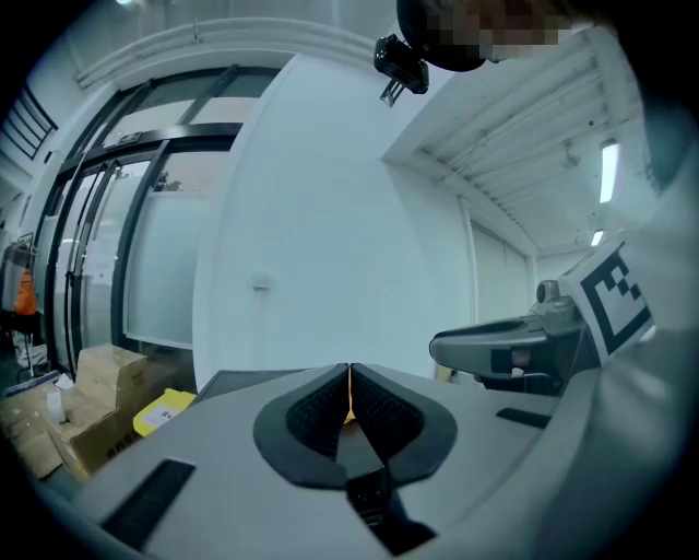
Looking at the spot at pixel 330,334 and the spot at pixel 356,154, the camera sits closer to the spot at pixel 330,334.
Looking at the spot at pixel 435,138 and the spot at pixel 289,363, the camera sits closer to the spot at pixel 289,363.
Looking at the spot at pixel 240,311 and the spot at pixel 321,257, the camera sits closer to the spot at pixel 240,311.
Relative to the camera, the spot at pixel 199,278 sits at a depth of 0.721 metres.
